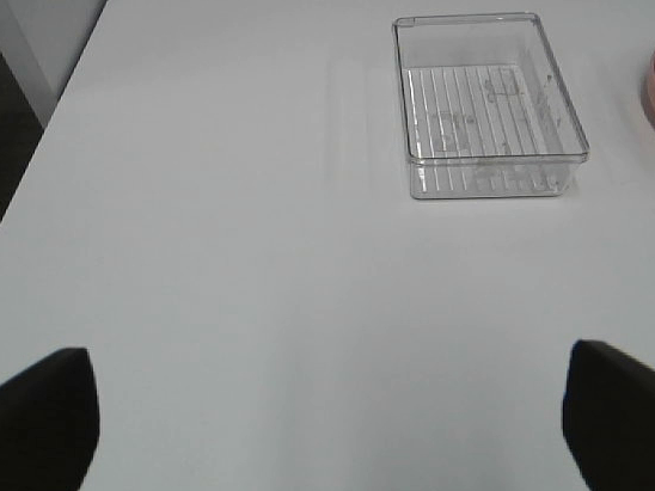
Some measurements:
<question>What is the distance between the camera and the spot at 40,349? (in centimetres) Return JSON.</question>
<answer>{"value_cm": 40}</answer>
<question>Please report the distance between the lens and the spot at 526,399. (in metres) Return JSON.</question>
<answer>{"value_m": 0.37}</answer>
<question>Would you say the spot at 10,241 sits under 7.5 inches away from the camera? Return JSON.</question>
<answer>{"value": false}</answer>
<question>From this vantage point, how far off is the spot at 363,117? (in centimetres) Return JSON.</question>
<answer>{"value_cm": 54}</answer>
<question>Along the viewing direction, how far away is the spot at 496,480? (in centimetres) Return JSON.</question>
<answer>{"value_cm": 34}</answer>
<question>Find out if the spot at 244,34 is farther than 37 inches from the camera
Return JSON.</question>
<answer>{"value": false}</answer>
